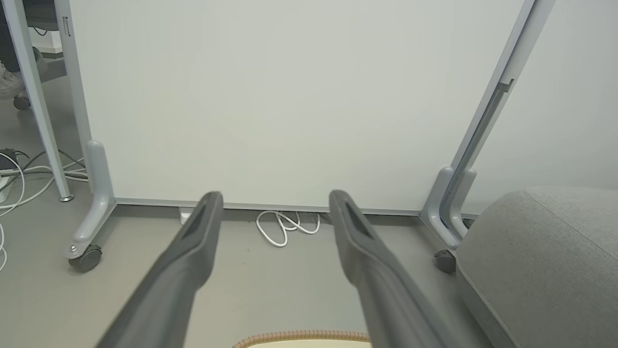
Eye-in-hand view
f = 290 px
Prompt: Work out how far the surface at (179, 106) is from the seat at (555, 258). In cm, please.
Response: approx. 78.0 cm

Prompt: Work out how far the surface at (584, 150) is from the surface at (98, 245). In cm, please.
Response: approx. 143.1 cm

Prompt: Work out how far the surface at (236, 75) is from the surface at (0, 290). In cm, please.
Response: approx. 69.1 cm

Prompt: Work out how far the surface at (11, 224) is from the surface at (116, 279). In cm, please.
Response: approx. 38.4 cm

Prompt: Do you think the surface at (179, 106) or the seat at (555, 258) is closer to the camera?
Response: the seat at (555, 258)

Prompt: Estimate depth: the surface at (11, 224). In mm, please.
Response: approx. 676 mm

